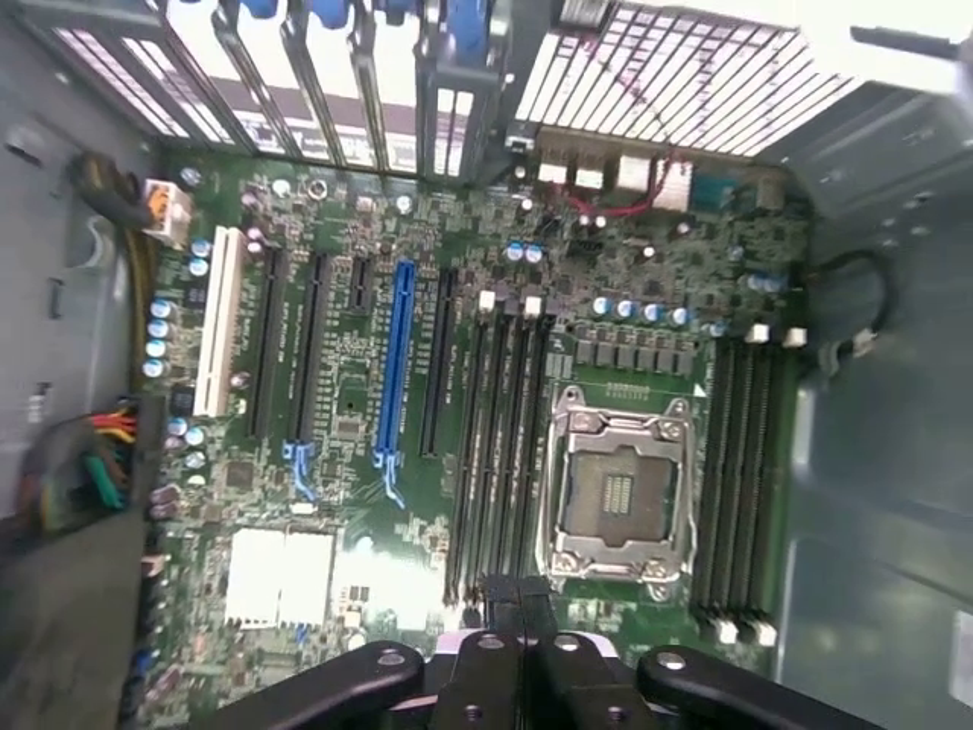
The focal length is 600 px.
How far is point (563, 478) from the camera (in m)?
0.291
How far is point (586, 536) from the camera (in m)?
0.295
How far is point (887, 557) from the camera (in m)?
0.244
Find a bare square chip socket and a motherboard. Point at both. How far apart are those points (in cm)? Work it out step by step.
Bare square chip socket: at (616, 487), depth ≈ 29.7 cm
Motherboard: at (434, 388), depth ≈ 28.8 cm
Offset in the image plane ≈ 10.2 cm
Depth offset = 29.7 - 28.8 = 0.9 cm
Straight-line distance = √(offset in the image plane² + depth offset²) = √(10.2² + 0.9²) = 10.2 cm
